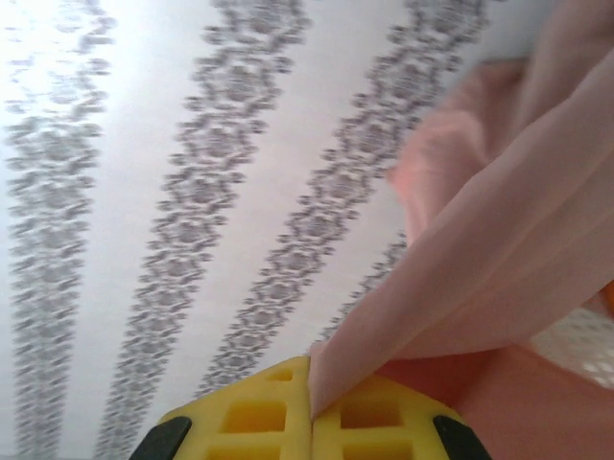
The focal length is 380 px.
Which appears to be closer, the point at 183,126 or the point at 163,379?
the point at 183,126

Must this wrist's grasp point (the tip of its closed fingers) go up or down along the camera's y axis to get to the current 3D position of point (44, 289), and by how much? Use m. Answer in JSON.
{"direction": "down", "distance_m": 0.033}

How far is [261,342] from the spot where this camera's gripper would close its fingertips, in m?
0.501

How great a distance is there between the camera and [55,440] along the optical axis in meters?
0.714

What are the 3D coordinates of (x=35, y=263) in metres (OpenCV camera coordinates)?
(-0.311, 0.033, 0.427)

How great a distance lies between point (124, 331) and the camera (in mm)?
523

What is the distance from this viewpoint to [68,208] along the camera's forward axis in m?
0.384

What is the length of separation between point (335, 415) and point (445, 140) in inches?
12.05

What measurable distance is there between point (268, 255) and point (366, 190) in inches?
5.54

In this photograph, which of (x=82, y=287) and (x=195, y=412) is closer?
(x=195, y=412)

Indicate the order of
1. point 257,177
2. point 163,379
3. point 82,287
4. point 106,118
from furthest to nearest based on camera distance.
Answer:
point 163,379
point 82,287
point 257,177
point 106,118

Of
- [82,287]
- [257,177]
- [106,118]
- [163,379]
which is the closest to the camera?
[106,118]

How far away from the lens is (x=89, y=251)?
0.424 m

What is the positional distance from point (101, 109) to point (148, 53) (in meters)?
0.068

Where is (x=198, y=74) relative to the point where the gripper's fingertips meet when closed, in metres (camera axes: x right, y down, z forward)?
(-0.091, -0.167, 0.216)

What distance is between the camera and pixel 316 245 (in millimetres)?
451

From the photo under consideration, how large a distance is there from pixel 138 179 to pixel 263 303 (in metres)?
0.231

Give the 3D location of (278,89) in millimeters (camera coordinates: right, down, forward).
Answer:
(-25, -125, 325)

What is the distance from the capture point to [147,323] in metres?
0.517

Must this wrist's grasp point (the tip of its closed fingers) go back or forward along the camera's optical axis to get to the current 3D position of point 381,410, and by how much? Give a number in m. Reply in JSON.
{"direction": "back", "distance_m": 0.022}

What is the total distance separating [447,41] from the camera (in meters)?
0.311

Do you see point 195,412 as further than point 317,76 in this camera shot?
No

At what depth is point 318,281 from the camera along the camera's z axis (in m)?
0.492

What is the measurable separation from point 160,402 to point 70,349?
0.643 ft

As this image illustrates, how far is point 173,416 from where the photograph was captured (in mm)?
64

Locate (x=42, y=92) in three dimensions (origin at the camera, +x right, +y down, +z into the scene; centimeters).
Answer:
(-21.8, -11.7, 30.7)

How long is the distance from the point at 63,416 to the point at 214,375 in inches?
11.59
